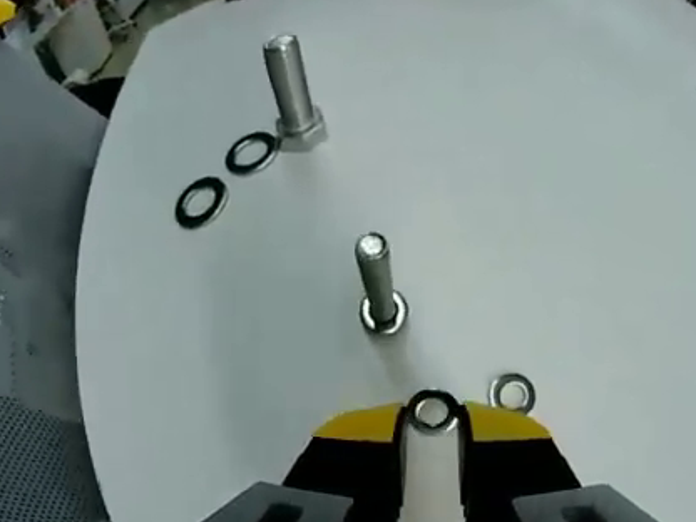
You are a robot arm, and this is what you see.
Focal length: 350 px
Say the depth of the surface at (648,407).
About 4.2 inches

In terms of distance from the camera, by what margin does the larger stud seen at (290,87) exceed the small washer seen at (434,412)?
About 1.9 inches

Identify whichever of the white table seen at (661,149) and the smaller stud seen at (377,280) lies farther from the camera.
The white table

